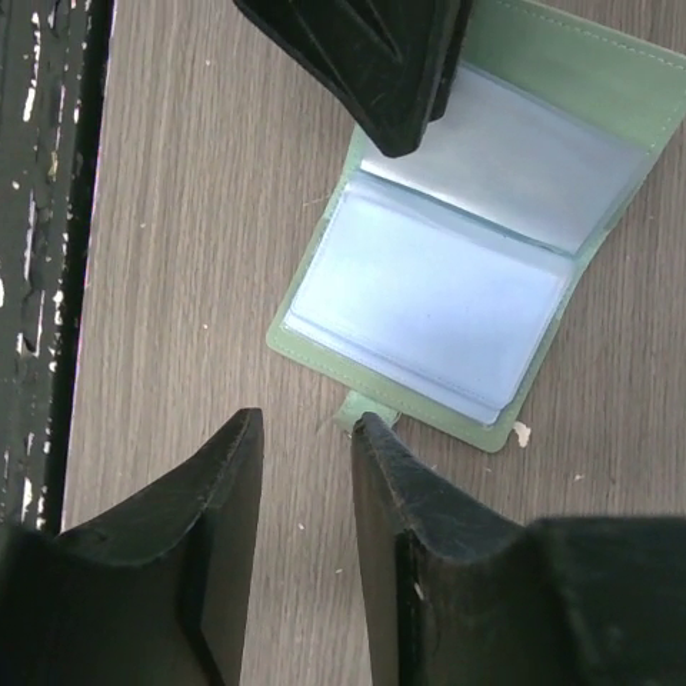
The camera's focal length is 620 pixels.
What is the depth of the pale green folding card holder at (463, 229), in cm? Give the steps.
Actual span ≈ 10.5 cm
Opposite edges: (356, 133), (588, 262)
Apparent span = sqrt((588 - 356)^2 + (262 - 133)^2) = 265 px
Depth = focal length * actual span / apparent span = 620 * 10.5 / 265 = 24.6 cm
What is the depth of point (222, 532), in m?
0.085
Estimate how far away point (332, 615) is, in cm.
25.1
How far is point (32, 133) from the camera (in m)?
0.279
